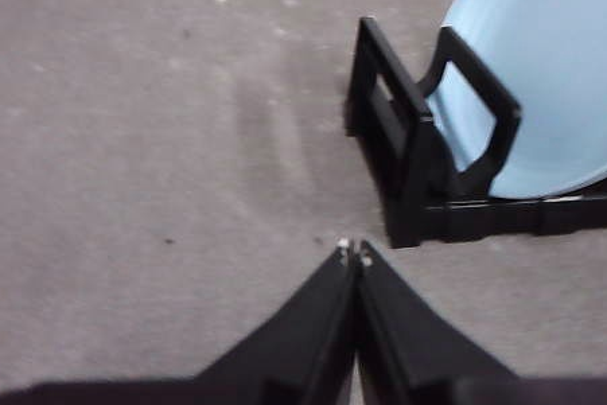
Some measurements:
Would turning the camera right reduce the error in centring the blue plate at (600, 8)?
Answer:
yes
Turn this picture through a full turn: is the rack at (435, 201) then on the right or left of it?
Answer:
right
